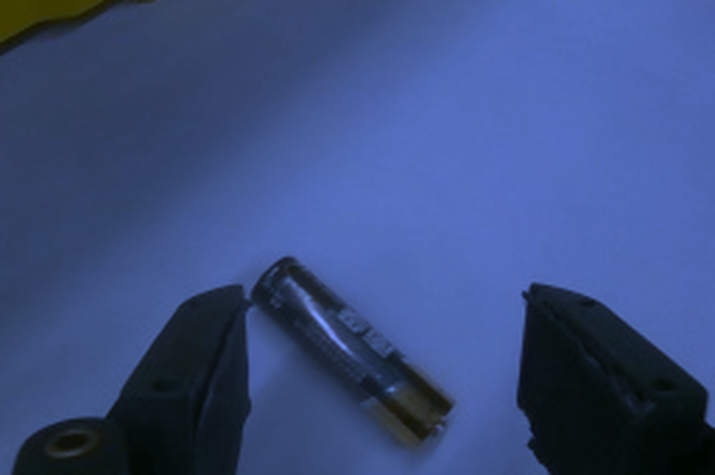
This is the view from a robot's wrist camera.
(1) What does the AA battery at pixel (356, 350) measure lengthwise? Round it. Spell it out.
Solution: Five centimetres.
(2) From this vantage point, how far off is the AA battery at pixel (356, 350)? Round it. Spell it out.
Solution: Thirteen centimetres.
